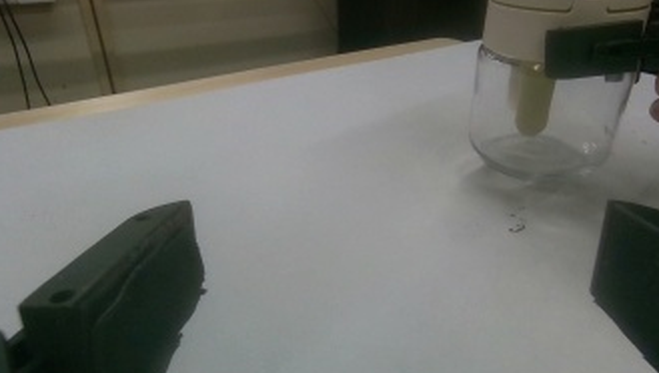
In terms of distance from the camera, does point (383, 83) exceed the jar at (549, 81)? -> yes
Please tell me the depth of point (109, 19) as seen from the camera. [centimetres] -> Close to 131.4 cm.
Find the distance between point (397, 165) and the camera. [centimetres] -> 31.2 cm, roughly.
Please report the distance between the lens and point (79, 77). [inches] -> The depth is 52.1 in.
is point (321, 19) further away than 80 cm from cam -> yes
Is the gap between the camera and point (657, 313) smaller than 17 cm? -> yes
